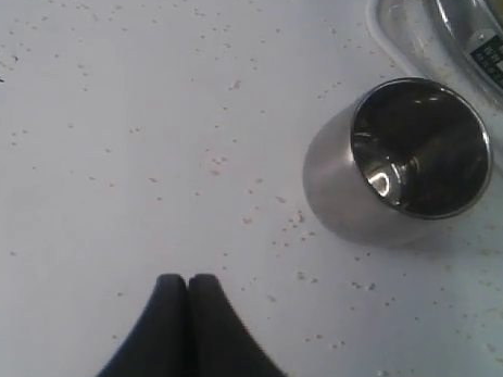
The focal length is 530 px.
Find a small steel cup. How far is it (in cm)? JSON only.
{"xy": [399, 163], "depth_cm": 29.8}
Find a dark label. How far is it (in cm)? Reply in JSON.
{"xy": [495, 59], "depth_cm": 29.9}
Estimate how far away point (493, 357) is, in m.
0.289
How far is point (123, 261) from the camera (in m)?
0.286
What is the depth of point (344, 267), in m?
0.297
